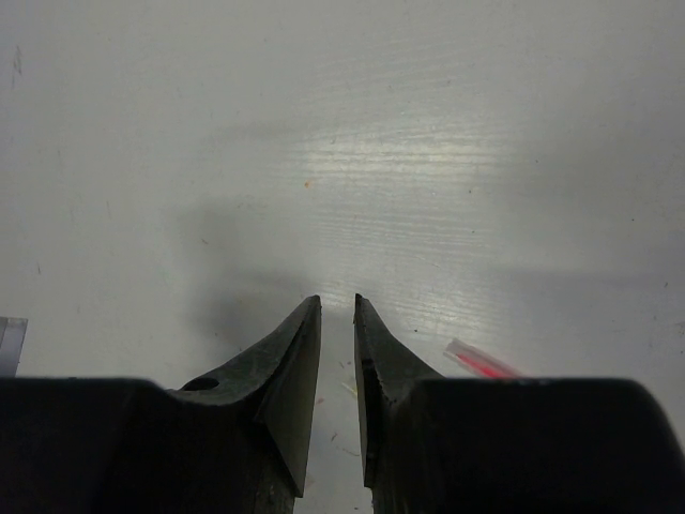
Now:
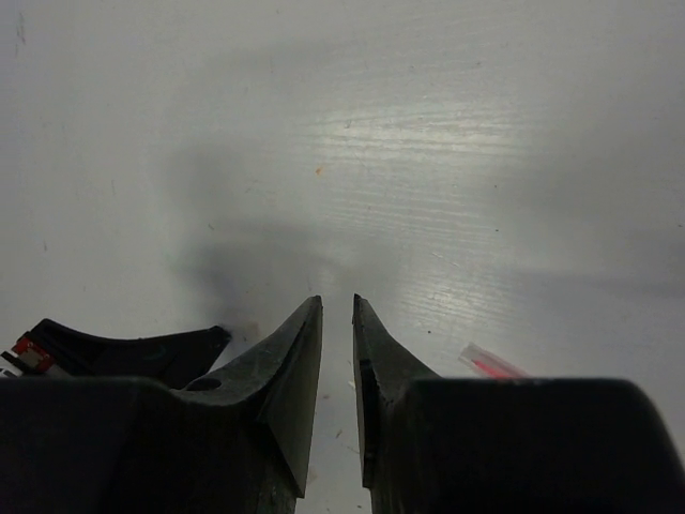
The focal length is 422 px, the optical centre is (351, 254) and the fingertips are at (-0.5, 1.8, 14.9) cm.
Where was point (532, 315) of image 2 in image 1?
[511, 309]
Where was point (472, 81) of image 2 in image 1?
[444, 98]
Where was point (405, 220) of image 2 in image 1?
[388, 226]
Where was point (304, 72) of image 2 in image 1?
[291, 94]
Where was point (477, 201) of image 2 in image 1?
[454, 206]
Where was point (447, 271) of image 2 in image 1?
[430, 272]
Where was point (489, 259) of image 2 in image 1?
[468, 259]
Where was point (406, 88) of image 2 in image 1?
[385, 106]
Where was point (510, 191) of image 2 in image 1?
[485, 194]
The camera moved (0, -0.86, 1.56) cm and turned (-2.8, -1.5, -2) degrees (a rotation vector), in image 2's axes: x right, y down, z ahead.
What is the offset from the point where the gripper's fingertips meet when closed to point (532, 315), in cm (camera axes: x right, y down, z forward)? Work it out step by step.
In image 1: (511, 309)
Lens distortion: small
Without the rotation = (511, 309) rotated by (2.8, 1.5, 2) degrees = (521, 294)
Parallax in y = 294 - 315 = -21 px
Pixels from centre = 294 - 254 = 40 px
Depth = (focal length * move down - pixels from centre * move ahead) / parallax = (422 * (-0.86) - 40 * 1.56) / (-21) = (-362.92 - 62.4) / (-21) = -425.32 / (-21) = 20.3 cm
Right of the camera = (x - centre x) * depth / focal length = (532 - 351) * 20.3 / 422 = 8.7 cm
Down from the camera = (y - centre y) * depth / focal length = (315 - 254) * 20.3 / 422 = 2.9 cm
From the fingertips = (right, down, depth) - fingertips = (8.7, 2.9, 20.3) - (-0.5, 1.8, 14.9) = (9.2, 1.1, 5.4) cm
Is that point where the fingertips would close? no
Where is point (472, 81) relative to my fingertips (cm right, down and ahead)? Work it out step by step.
In image 1: (444, 98)
Lens distortion: small
Without the rotation = (444, 98) rotated by (2.8, 1.5, 2) degrees = (464, 77)
Parallax in x = 464 - 472 = -8 px, too small to triangulate
Depth ~ 19.8 cm
Right of the camera = (x - centre x) * depth / focal length = (472 - 351) * 19.8 / 422 = 5.7 cm
Down from the camera = (y - centre y) * depth / focal length = (81 - 254) * 19.8 / 422 = -8.1 cm
From the fingertips = (right, down, depth) - fingertips = (5.7, -8.1, 19.8) - (-0.5, 1.8, 14.9) = (6.2, -9.9, 4.9) cm
Is that point where the fingertips would close? no
